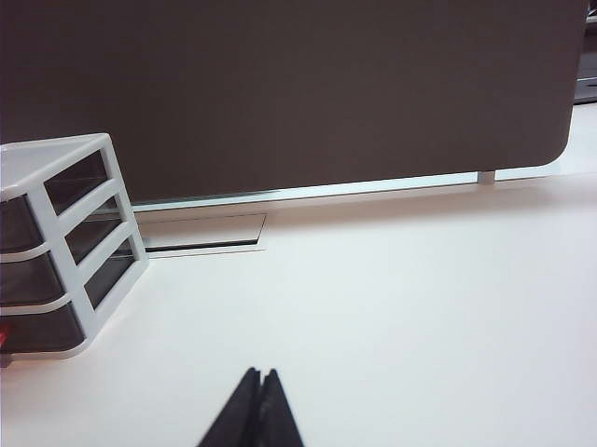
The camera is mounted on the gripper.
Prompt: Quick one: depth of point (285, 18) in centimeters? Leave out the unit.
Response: 50.0

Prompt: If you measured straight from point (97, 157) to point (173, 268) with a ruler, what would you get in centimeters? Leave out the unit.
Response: 14.6

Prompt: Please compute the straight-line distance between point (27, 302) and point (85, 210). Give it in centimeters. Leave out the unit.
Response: 9.2

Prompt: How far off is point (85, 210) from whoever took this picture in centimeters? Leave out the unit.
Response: 39.5

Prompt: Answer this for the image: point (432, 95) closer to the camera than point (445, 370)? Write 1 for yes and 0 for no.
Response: 0

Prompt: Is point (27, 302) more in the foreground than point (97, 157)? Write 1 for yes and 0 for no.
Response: 1

